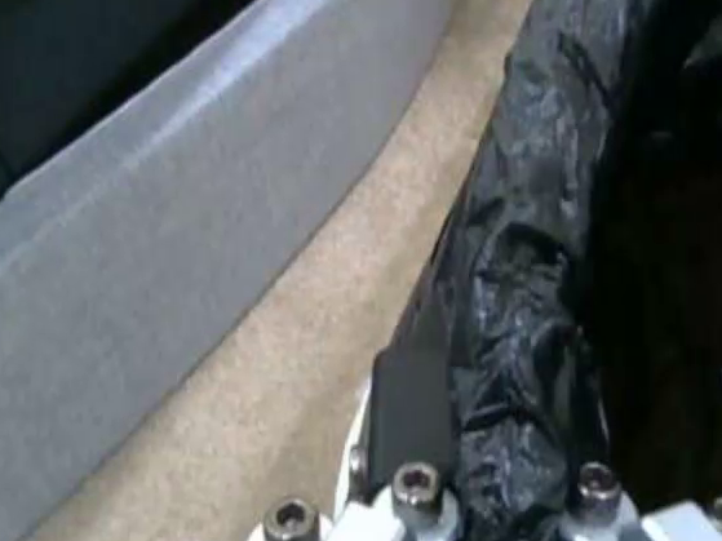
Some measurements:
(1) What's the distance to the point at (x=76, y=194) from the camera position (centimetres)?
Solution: Its depth is about 45.5 centimetres.
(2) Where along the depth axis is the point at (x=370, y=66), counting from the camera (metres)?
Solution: Maybe 0.668 metres.
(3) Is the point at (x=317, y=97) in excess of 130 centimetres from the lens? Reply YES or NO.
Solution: NO
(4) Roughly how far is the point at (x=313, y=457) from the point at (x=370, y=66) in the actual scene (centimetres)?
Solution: I'd say 31.6 centimetres.
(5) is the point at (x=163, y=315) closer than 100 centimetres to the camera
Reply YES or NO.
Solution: YES
